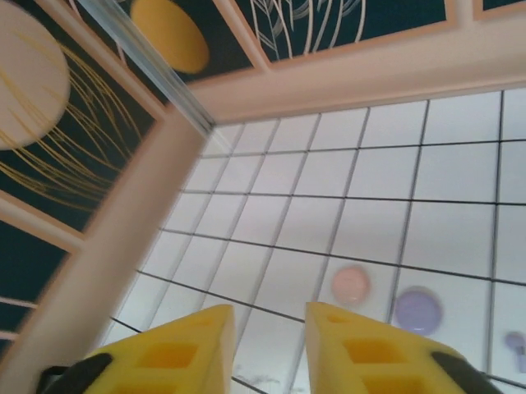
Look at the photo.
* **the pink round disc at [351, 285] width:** 4.7 cm
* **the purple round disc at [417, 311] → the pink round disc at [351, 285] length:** 8.4 cm
